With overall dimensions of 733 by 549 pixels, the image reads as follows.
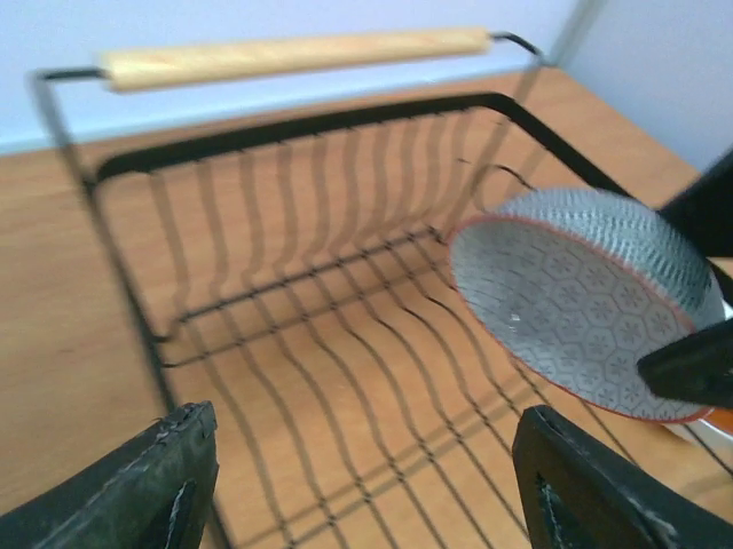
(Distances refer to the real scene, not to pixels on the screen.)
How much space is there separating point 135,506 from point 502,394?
33.9cm

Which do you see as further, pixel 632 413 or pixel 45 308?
pixel 45 308

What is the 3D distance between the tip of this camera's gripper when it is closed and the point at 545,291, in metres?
0.116

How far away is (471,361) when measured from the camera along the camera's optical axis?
1.239 feet

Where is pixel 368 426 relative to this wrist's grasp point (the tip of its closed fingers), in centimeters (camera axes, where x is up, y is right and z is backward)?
(-7.9, 0.3, -23.0)

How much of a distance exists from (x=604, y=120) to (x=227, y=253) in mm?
645

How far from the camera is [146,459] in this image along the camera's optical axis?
0.067m

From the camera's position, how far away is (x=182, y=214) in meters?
0.412

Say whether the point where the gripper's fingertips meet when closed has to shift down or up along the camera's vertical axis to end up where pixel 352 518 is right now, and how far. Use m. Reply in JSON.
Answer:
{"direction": "down", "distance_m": 0.125}

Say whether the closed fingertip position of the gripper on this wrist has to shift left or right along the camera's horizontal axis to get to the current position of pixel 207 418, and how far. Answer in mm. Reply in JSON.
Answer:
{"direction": "left", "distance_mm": 32}

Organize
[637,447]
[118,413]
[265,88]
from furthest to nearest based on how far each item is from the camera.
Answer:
[265,88] → [637,447] → [118,413]

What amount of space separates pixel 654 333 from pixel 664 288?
3.1cm

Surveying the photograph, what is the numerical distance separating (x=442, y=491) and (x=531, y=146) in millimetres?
481

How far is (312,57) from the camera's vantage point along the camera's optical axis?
0.249m

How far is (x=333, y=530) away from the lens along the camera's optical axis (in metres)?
0.279

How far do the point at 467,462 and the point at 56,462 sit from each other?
269mm

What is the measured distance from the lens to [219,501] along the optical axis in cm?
27.6

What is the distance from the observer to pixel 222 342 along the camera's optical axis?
0.342 metres

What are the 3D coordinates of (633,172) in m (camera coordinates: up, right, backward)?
(0.142, 0.388, -0.637)

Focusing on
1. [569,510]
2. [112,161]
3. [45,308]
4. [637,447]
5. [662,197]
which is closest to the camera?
[569,510]

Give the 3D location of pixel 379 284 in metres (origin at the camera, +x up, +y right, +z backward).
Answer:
(-0.012, 0.015, -0.410)

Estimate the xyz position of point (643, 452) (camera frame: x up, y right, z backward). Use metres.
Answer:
(-0.146, 0.226, -0.358)

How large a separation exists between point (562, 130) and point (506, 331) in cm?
57.0

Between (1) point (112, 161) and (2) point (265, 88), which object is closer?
(1) point (112, 161)

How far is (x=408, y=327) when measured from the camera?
0.386 m

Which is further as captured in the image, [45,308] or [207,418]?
[45,308]

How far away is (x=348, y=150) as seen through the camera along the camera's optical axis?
0.523 m
